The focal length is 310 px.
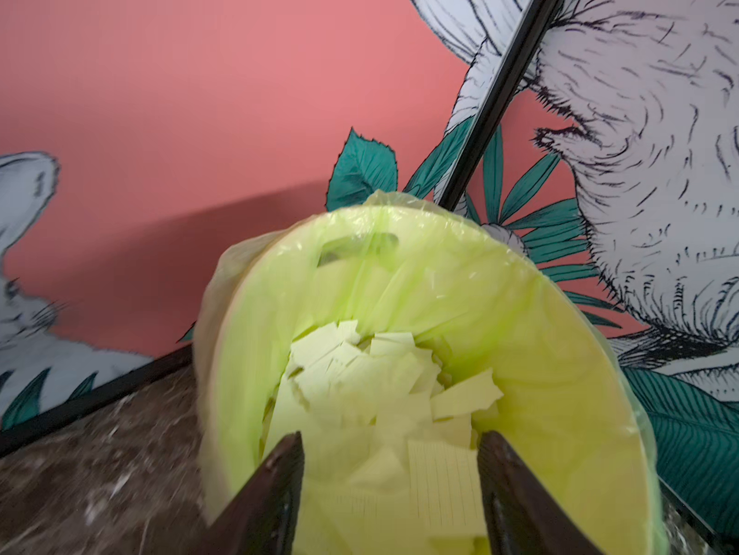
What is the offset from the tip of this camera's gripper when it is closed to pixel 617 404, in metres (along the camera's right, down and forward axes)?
(0.159, 0.031, 0.103)

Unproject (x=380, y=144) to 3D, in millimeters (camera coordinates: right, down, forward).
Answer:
(18, -187, 464)

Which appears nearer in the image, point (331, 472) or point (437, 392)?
point (331, 472)

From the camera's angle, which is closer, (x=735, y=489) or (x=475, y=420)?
(x=475, y=420)

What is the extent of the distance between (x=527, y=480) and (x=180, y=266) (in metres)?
0.412

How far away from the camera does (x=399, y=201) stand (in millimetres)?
267

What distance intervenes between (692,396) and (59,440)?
85.4cm

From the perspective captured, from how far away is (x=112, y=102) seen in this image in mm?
248

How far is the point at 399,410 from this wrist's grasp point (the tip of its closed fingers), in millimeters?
244

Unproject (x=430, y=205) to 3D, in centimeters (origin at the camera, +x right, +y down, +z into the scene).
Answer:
(5.4, -6.0, 27.0)

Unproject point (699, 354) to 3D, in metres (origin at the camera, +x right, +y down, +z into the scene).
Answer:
(0.495, 0.108, 0.441)

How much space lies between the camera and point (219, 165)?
0.335 meters

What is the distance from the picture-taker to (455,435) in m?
0.308

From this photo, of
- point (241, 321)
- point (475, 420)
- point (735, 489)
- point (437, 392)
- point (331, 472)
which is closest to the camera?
point (241, 321)

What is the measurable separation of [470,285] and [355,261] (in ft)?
0.371

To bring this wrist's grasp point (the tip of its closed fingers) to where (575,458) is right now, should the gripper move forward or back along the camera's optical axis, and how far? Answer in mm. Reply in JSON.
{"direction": "forward", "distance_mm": 113}

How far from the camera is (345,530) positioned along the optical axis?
0.858ft

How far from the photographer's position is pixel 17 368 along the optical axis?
1.112 ft

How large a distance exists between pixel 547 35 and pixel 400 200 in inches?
17.06

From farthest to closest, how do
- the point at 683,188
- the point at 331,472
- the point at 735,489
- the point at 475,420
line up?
the point at 735,489 → the point at 683,188 → the point at 475,420 → the point at 331,472

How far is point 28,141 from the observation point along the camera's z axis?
0.767 feet

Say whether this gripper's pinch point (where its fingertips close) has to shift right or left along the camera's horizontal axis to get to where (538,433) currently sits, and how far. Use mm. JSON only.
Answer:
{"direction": "right", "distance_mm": 136}

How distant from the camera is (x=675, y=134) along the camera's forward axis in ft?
1.266

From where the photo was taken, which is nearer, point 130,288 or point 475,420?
point 475,420

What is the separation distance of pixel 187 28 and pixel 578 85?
1.686 ft

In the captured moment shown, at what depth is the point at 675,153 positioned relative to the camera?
15.37 inches

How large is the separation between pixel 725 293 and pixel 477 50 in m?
0.474
